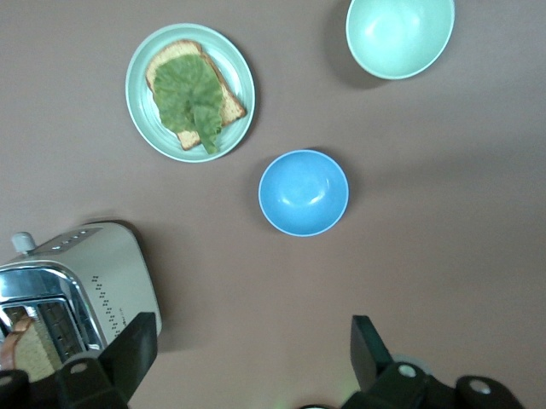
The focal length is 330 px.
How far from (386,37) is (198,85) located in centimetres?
27.9

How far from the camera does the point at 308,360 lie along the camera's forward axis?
65.2 centimetres

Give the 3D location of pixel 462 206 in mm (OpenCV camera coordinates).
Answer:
(308, -3, 540)

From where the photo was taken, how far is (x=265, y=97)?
1.689 feet

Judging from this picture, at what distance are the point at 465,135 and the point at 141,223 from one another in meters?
0.561

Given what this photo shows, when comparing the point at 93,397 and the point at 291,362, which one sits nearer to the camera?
the point at 93,397

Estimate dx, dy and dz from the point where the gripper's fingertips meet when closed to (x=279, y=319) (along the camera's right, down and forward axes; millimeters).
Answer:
(17, 151, 466)

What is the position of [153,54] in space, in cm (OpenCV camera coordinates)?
(-18.3, -23.0, 49.3)

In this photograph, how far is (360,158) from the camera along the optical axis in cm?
53.2

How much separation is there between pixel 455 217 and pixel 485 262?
0.103 meters

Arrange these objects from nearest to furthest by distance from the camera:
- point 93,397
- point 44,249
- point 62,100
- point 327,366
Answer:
point 93,397
point 44,249
point 62,100
point 327,366

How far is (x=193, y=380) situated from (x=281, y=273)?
31.7cm

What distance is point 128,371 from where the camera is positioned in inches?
4.81

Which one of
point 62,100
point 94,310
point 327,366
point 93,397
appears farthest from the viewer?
point 327,366

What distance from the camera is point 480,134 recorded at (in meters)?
0.506

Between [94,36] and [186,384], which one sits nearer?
[94,36]

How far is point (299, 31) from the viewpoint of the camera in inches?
19.04

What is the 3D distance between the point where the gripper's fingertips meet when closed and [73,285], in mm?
374

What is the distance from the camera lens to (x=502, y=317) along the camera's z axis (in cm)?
59.2

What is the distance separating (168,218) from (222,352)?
0.294 metres

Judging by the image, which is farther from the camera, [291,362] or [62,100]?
[291,362]

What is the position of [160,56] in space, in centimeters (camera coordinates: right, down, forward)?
(-17.1, -22.5, 48.8)

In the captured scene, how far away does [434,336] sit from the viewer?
0.614 m

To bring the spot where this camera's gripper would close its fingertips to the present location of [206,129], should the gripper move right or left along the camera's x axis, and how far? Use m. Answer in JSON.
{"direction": "left", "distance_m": 0.095}

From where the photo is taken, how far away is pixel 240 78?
19.64 inches

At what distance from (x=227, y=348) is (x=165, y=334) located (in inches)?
5.05

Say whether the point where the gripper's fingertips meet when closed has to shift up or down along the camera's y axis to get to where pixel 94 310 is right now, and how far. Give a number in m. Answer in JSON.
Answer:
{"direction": "down", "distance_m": 0.079}
